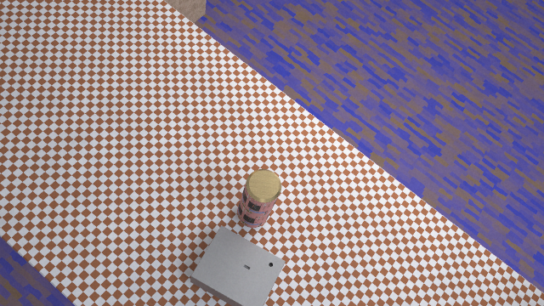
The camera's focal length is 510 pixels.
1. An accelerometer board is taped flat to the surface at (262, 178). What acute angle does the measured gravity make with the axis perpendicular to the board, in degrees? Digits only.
0
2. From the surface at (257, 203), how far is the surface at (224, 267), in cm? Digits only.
11.5
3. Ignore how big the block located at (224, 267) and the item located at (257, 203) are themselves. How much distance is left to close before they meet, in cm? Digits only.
3.1
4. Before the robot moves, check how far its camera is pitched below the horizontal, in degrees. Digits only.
63
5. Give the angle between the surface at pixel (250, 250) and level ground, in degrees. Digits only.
0
